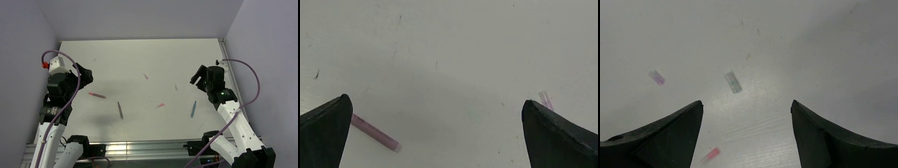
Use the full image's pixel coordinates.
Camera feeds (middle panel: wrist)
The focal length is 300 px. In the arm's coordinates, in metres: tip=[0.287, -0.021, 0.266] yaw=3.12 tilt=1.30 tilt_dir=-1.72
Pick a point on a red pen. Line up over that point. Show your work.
Red pen: pixel (374, 132)
Where the gripper would land: (350, 154)
Error right in the picture ≈ 0.025 m
Error up in the picture ≈ 0.029 m
Picture right, in the arm's axes = (cos(yaw), sin(yaw)) = (cos(3.12), sin(3.12)) = (-1.000, 0.022)
Picture up, in the arm's axes = (-sin(yaw), cos(yaw)) = (-0.022, -1.000)
Move = error right * picture right + error up * picture up = 0.025 * (-1.000, 0.022) + 0.029 * (-0.022, -1.000) = (-0.026, -0.028) m
New position = tip + move = (0.287, -0.021) + (-0.026, -0.028) = (0.261, -0.049) m
Length of the move = sqrt((-0.026)^2 + (-0.028)^2) = 0.038 m
Lined up before moving (within 0.02 m)? 0.038 >= 0.02, so no
